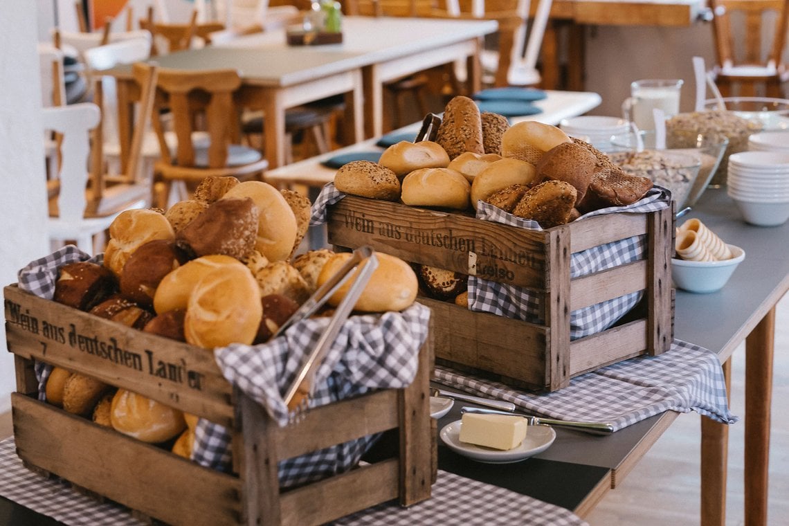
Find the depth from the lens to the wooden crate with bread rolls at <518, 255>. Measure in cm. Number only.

184.8

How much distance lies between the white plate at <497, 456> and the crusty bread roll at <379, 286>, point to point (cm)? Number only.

26.5

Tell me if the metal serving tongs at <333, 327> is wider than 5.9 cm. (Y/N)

N

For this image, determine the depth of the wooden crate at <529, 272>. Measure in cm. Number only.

183.7

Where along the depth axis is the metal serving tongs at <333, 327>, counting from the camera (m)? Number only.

1.516

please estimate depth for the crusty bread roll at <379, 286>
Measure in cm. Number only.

157.8

